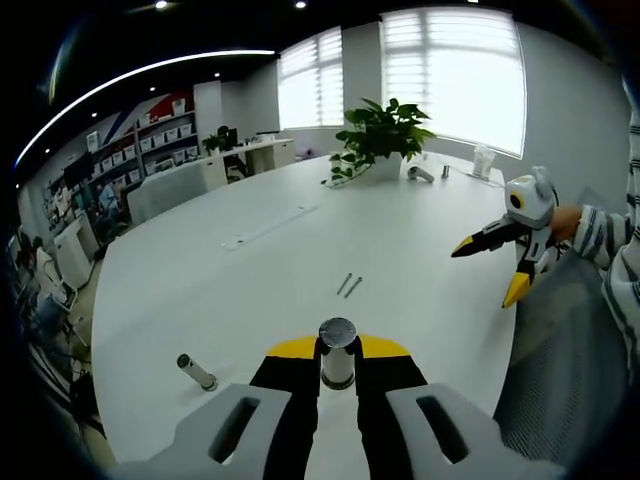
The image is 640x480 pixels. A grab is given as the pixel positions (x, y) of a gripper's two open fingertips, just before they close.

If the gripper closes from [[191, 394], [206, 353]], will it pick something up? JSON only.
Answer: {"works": true}

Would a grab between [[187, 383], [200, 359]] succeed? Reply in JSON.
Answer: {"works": true}

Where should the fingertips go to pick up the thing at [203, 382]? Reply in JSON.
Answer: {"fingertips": [[192, 392], [200, 353]]}

